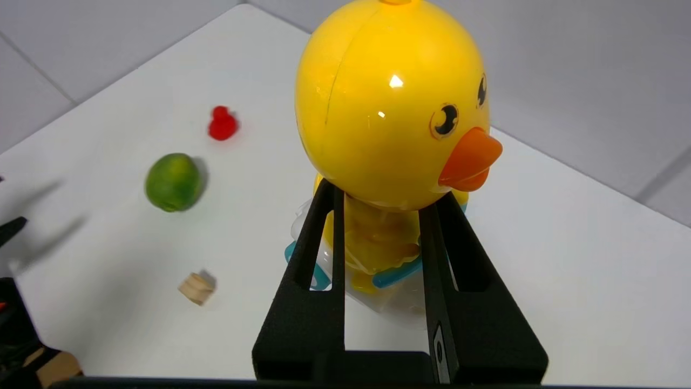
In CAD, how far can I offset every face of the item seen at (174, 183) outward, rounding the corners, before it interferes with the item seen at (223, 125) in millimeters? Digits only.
73
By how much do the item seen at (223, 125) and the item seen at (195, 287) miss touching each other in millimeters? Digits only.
226
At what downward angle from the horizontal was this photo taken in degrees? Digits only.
57
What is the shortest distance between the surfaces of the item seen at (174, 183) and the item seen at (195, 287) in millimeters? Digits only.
96
